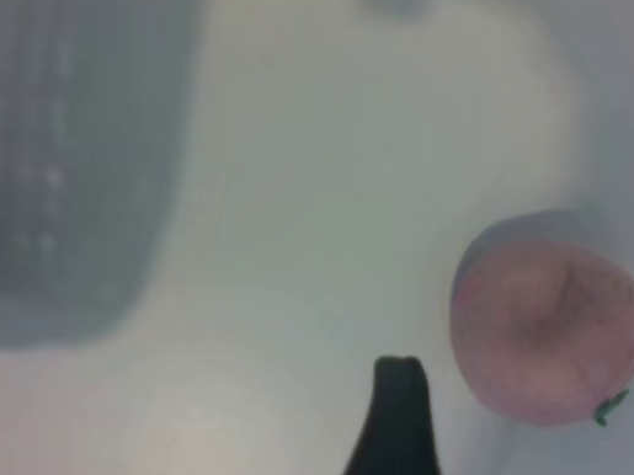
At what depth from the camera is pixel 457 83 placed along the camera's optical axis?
0.799 feet

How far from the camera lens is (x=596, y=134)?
0.808 ft

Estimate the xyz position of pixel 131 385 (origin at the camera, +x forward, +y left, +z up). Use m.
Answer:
(0.254, 0.073, -0.058)

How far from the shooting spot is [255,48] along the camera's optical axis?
24.2 centimetres

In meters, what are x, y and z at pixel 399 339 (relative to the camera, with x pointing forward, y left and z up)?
(0.253, -0.033, -0.040)

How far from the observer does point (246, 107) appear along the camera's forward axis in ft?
0.80

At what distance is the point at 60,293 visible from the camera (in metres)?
0.25

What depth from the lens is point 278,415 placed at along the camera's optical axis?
10.08 inches

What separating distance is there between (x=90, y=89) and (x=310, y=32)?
0.09 metres

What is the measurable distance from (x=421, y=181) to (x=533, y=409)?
0.09 metres

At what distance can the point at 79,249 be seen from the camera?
0.816ft

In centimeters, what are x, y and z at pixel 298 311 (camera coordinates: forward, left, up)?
(25.2, 0.7, -3.0)

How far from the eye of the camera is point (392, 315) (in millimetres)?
252

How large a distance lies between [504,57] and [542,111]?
0.03 meters

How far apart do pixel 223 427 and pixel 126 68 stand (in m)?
0.15

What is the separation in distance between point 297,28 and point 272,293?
0.10m

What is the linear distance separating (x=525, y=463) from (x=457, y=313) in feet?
0.23

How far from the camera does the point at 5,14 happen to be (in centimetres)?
24.0
